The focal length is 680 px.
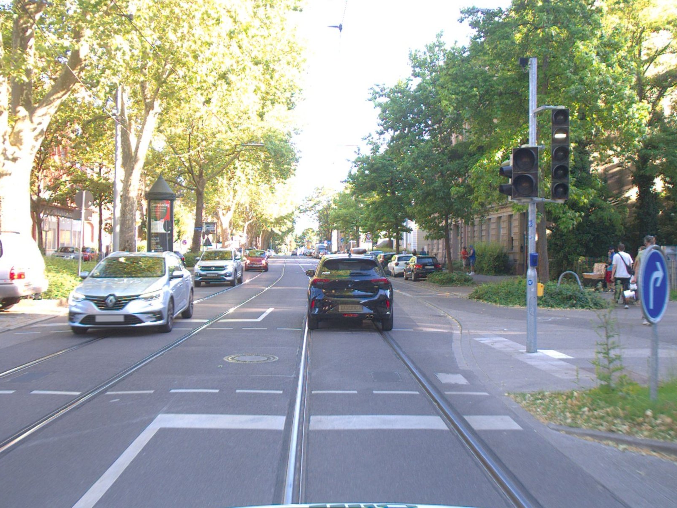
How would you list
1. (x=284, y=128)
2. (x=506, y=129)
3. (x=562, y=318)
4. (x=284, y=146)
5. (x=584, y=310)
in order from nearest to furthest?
(x=562, y=318) → (x=584, y=310) → (x=506, y=129) → (x=284, y=146) → (x=284, y=128)

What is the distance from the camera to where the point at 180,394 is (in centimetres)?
724

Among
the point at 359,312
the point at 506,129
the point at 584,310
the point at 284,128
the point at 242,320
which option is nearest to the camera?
the point at 359,312

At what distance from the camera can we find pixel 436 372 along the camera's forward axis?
874 centimetres

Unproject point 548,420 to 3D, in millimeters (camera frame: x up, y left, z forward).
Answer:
(-1460, -1939, 6344)

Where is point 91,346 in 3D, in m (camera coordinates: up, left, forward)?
(-1.37, 3.83, 10.56)

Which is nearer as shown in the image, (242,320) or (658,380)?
(658,380)

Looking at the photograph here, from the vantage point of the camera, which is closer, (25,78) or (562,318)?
(562,318)

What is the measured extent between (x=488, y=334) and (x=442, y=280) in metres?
20.8

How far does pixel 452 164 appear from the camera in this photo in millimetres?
32393

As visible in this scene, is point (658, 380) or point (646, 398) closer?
point (646, 398)

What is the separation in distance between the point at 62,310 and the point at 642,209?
85.7 ft

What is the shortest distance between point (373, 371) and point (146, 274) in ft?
20.9

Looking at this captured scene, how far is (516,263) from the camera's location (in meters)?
41.1

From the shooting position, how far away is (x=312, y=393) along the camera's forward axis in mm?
7511

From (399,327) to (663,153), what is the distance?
748 inches

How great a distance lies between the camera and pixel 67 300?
62.2ft

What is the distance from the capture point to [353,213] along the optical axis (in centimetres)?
7912

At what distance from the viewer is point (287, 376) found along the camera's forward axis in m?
8.21

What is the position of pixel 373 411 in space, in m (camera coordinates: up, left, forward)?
(-1.44, -0.34, 6.59)

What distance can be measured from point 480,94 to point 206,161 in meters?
35.9

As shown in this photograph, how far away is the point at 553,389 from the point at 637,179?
89.8 feet

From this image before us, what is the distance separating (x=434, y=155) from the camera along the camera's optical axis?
32.3m
